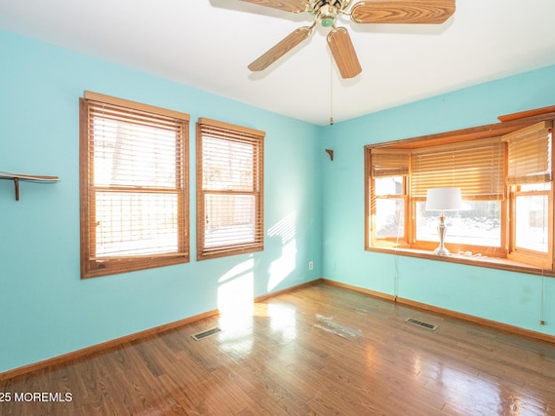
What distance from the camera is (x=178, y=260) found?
3018mm

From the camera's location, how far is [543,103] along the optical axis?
8.35ft

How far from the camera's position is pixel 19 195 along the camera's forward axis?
7.25ft

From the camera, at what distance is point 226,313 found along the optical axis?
11.1ft

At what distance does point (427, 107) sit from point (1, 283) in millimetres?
4505

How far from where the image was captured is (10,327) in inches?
85.8

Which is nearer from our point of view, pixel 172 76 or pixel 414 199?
pixel 172 76

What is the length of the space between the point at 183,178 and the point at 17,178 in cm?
130

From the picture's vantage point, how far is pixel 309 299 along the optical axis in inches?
149

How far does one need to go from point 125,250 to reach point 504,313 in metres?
3.91

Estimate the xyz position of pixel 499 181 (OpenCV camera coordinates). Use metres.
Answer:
(2.56, -0.30, 3.07)

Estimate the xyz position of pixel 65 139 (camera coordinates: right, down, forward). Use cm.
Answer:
(-179, -58, 239)

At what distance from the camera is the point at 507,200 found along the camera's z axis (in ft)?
9.97

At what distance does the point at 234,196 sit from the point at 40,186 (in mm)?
1843

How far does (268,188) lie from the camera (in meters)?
3.86

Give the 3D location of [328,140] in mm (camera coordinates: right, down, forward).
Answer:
(840, -1104, 4485)

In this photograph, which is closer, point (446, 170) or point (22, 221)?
point (22, 221)

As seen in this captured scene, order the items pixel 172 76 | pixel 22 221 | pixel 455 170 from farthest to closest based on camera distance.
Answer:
pixel 455 170
pixel 172 76
pixel 22 221

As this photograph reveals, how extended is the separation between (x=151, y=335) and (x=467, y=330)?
3.25 meters

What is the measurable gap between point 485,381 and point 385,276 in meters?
1.81

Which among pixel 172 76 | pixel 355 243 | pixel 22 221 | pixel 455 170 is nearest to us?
pixel 22 221

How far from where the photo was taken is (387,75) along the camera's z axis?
2.75 meters

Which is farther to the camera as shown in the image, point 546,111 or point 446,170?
point 446,170
